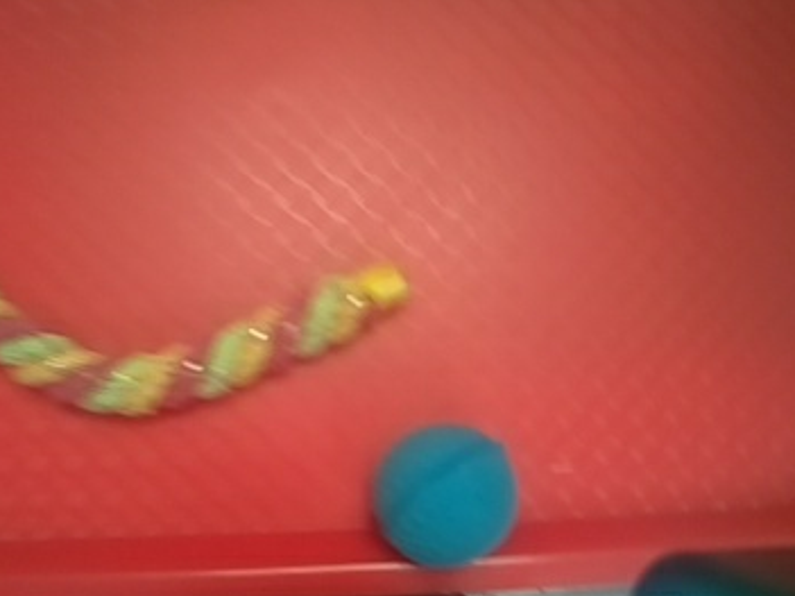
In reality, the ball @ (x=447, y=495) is 3.8cm wide.
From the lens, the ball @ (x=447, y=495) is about 19.2cm away.
